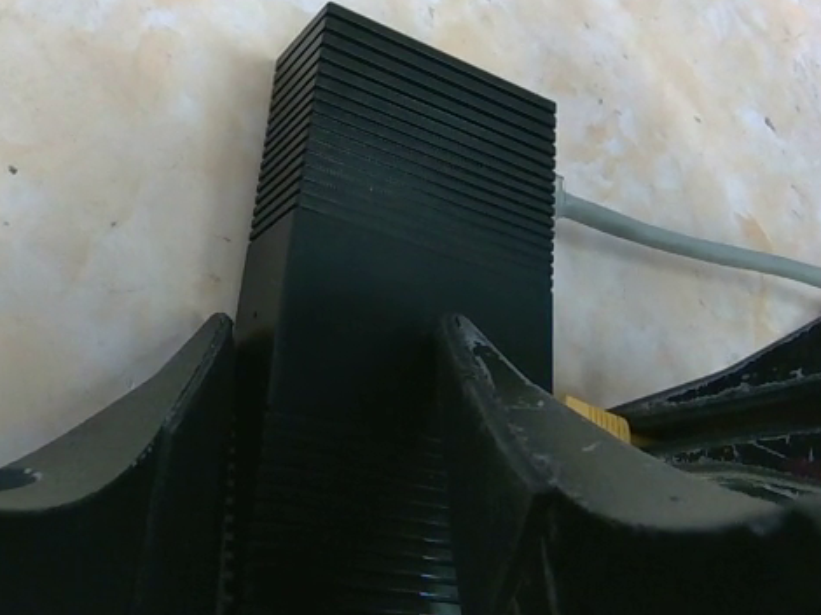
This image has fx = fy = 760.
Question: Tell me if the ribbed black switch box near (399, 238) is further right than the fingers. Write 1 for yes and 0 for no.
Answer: 1

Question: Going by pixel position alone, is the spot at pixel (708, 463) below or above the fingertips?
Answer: below

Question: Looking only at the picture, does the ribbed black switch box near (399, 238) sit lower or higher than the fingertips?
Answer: higher

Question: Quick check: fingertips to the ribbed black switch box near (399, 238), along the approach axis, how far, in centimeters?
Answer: 1.7 cm

